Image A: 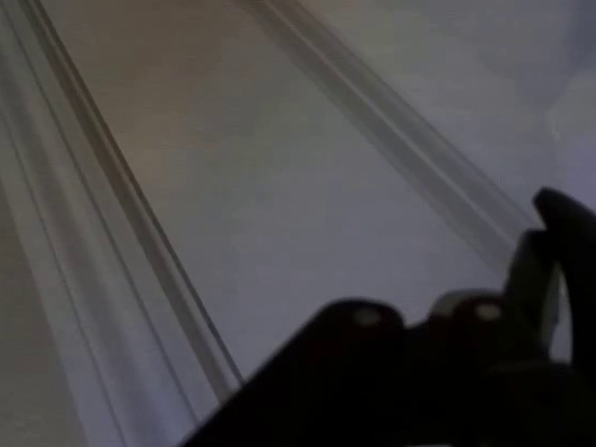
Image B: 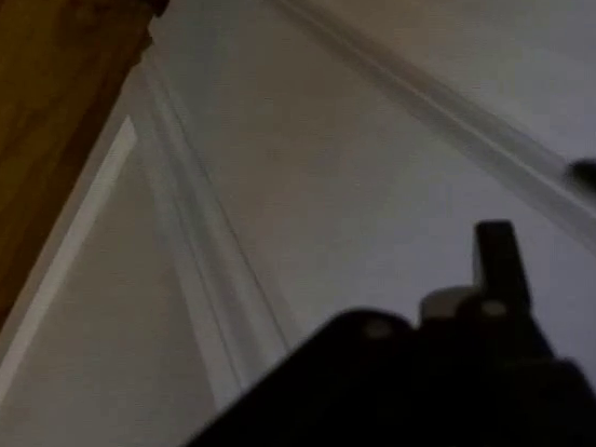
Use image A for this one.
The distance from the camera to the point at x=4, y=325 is 491 mm.
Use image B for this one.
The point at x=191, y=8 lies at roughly 860 mm from the camera.
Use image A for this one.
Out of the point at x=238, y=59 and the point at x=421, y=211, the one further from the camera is the point at x=238, y=59.
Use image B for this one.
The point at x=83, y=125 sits 987 mm from the camera.
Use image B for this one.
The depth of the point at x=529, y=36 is 322 mm.
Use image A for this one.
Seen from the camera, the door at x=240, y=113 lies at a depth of 375 mm.
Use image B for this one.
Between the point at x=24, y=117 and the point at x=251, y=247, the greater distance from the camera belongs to the point at x=24, y=117.
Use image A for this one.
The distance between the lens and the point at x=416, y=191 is 277 mm.
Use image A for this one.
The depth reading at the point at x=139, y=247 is 399 mm.
